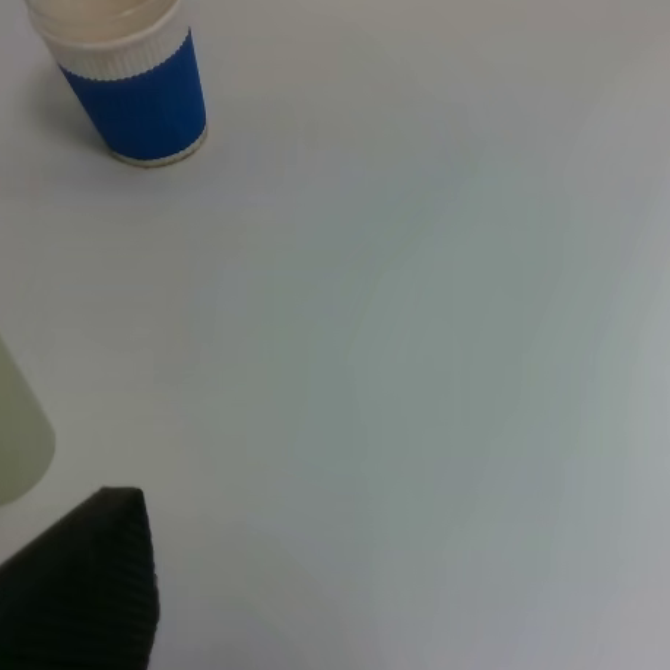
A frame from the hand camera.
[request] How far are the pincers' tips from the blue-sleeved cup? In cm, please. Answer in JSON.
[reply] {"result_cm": 36.9}
